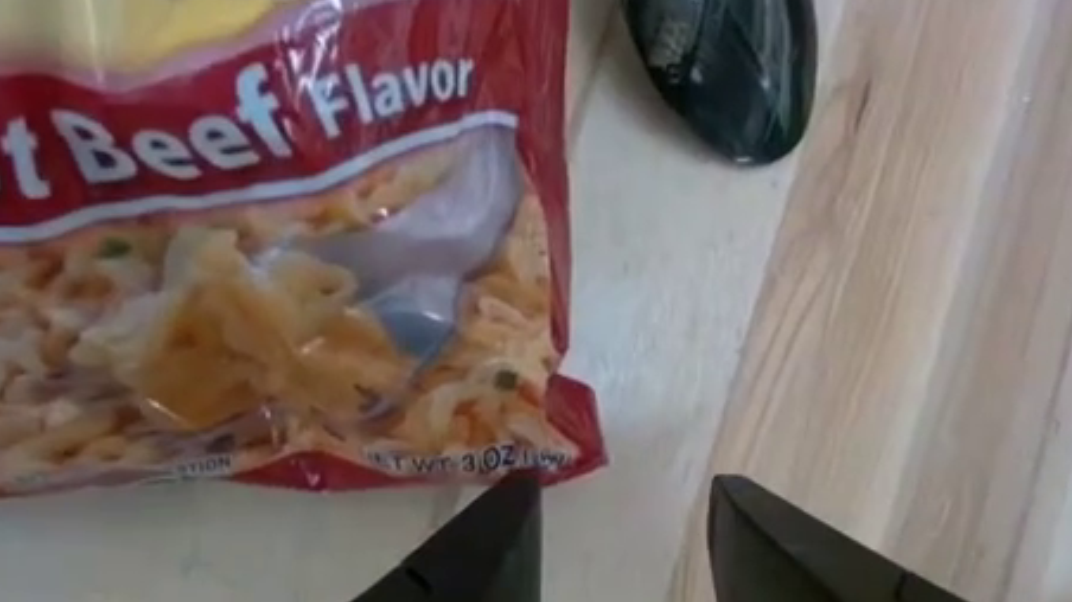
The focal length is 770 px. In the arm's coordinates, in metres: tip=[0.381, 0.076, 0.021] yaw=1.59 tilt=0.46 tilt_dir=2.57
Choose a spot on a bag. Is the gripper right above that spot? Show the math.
Bag: pixel (186, 169)
Going straight down, the gripper lands at: (567, 477)
Gap right in the image ≈ -0.057 m
Gap up in the image ≈ 0.039 m
Image right, in the arm's axes = (cos(yaw), sin(yaw)) = (cos(1.59), sin(1.59)) = (-0.019, 1.000)
Image up, in the arm's axes = (-sin(yaw), cos(yaw)) = (-1.000, -0.019)
Move = gap right × image right + gap up × image up = -0.057 × (-0.019, 1.000) + 0.039 × (-1.000, -0.019) = (-0.038, -0.058) m
New position = tip + move = (0.381, 0.076) + (-0.038, -0.058) = (0.343, 0.018) m
Distance to move = √((-0.038)² + (-0.058)²) = 0.069 m
Lined up (within 0.02 m)? 0.069 ≥ 0.02, so no
